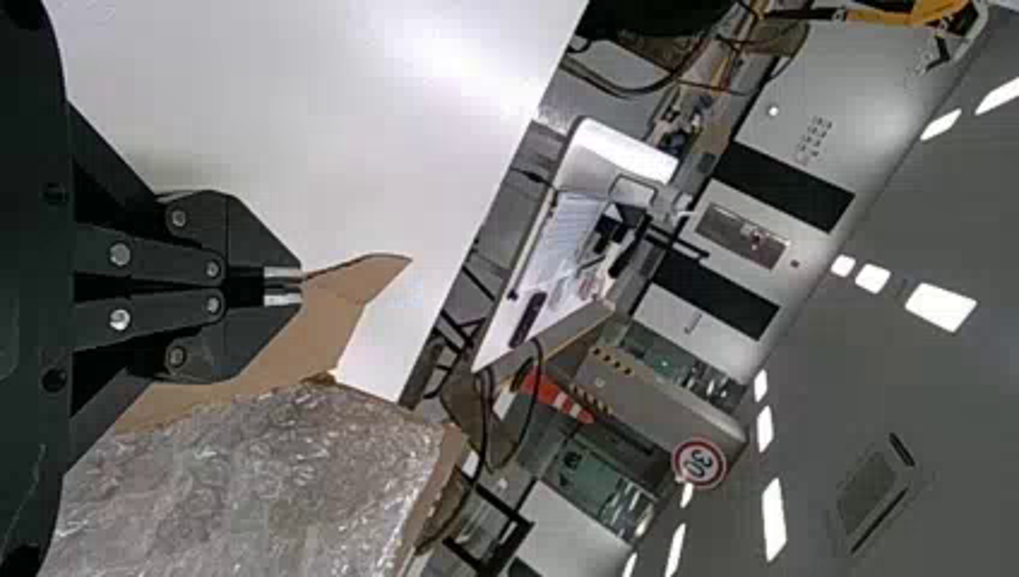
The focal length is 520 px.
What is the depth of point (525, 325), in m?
1.33
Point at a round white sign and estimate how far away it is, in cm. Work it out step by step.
Pixel: (700, 462)
Opposite edges: (675, 456), (726, 468)
Span in pixels = sqrt((726 - 675)^2 + (468 - 456)^2) = 52 px
Actual span ≈ 44.1 cm
Depth = focal length * actual span / span in pixels = 520 * 44.1 / 52 = 441.0 cm
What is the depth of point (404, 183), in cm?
39.7
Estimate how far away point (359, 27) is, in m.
0.28
